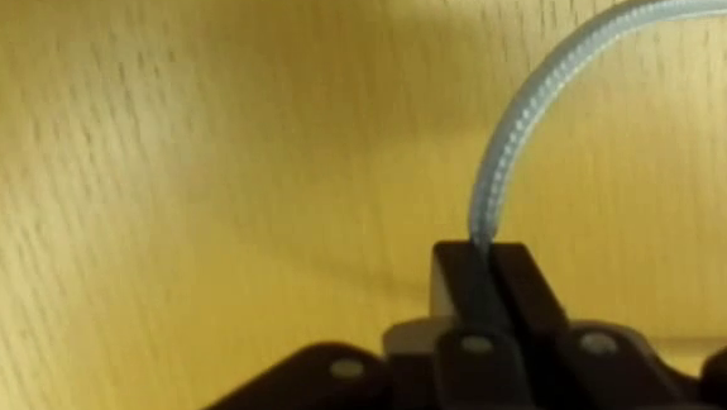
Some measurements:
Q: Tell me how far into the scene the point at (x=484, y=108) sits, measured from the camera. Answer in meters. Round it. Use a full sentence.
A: Looking through the camera, the point at (x=484, y=108) is about 0.25m away.
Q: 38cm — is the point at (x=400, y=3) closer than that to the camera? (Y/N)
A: Y
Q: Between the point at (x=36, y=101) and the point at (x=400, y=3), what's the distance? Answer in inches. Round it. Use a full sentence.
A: The segment joining the point at (x=36, y=101) and the point at (x=400, y=3) has a length of 4in.
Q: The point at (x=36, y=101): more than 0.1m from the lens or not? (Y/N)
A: Y
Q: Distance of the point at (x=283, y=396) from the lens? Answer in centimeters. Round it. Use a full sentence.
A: From the viewpoint of this photo, the point at (x=283, y=396) is 11cm away.
